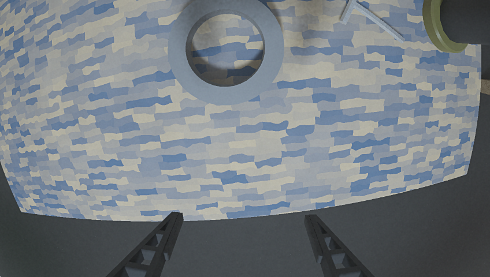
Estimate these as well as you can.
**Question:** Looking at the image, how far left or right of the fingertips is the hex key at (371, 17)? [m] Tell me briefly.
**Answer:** Roughly 0.140 metres right.

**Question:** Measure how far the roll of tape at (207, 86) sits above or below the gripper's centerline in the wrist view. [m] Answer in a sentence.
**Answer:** Move 0.069 metres up.

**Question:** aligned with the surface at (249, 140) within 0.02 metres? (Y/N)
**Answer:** Y

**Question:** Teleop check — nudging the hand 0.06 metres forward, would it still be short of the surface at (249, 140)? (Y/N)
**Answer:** Y

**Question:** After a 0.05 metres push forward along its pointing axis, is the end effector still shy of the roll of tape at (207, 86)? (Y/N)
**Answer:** Y

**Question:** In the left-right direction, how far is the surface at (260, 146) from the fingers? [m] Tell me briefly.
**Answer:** About 0.017 metres right, I think.

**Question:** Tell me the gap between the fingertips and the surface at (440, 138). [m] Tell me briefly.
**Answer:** 0.317 metres, roughly.

